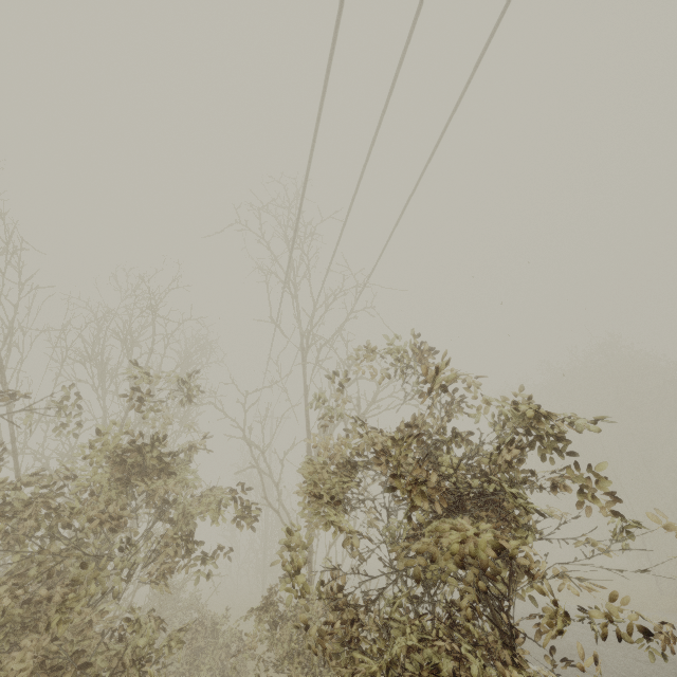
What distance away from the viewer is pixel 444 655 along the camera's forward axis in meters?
2.75

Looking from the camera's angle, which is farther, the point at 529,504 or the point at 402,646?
the point at 402,646

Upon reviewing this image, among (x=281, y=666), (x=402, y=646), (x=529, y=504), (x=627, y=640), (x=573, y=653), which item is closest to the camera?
(x=627, y=640)

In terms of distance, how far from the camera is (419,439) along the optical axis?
3.12 metres

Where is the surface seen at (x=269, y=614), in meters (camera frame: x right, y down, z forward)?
(-1.09, 4.33, 5.32)

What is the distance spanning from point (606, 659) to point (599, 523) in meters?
22.3

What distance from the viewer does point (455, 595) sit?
18.8 meters

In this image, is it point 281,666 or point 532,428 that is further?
point 281,666

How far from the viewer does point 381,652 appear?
299 centimetres

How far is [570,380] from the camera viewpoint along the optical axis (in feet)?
94.7

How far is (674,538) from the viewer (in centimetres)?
2055

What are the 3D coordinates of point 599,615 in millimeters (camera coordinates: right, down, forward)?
(1447, 1535, 1878)

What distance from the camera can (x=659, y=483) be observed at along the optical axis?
23344mm

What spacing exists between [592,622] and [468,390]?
1957mm

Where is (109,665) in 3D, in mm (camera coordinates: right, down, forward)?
(-2833, 4050, 4188)

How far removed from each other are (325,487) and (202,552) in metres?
2.47

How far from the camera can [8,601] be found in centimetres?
350

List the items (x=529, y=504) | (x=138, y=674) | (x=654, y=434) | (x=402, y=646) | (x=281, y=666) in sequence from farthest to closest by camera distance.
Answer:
(x=654, y=434)
(x=281, y=666)
(x=138, y=674)
(x=402, y=646)
(x=529, y=504)

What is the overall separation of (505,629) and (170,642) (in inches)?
161

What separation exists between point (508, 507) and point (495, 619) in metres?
0.97

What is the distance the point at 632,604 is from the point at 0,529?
23.1 m

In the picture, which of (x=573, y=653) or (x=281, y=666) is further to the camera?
(x=573, y=653)

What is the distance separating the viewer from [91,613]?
4.11 metres
